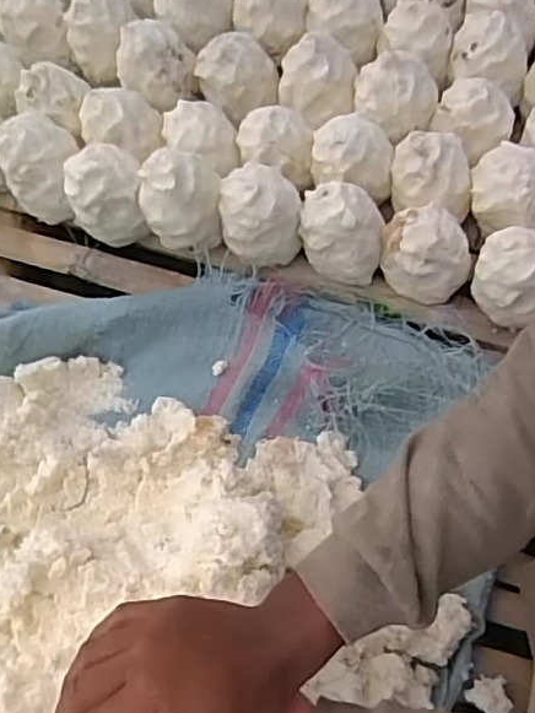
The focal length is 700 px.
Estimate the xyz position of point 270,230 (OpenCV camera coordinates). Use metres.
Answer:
(0.005, -0.126, 0.728)

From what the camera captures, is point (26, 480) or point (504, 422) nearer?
point (504, 422)

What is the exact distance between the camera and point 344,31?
0.800m

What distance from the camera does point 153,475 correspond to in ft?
2.291

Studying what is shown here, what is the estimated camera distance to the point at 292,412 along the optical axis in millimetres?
734

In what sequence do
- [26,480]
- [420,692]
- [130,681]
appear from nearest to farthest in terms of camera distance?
[130,681]
[420,692]
[26,480]

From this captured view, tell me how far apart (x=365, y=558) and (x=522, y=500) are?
0.094 m

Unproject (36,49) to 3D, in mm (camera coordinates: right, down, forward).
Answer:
(-261, -346, 861)

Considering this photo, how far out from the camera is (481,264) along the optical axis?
70.4 cm

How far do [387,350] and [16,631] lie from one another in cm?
44.4

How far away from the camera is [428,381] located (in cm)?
70.0

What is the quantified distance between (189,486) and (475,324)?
351 millimetres

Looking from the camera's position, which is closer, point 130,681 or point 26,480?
point 130,681

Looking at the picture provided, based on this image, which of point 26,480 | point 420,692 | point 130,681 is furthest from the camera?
point 26,480

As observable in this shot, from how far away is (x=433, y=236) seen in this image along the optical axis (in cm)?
69.8

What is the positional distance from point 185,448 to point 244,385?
3.57 inches

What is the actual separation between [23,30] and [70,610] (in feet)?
2.098

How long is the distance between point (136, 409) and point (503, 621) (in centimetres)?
42.9

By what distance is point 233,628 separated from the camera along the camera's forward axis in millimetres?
392

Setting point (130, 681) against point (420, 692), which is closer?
point (130, 681)

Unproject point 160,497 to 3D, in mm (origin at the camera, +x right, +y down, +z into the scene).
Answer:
(-105, 140, 684)

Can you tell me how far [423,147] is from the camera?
0.726 m

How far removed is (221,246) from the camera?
79.4 centimetres
